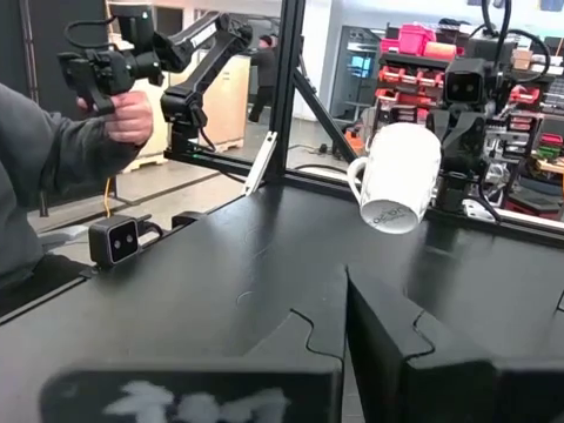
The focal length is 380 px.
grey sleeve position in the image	<32, 135>
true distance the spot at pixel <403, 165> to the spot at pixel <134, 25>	491 millimetres.
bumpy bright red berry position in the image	No bumpy bright red berry in view.
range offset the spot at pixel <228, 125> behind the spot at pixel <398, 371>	3571 millimetres.
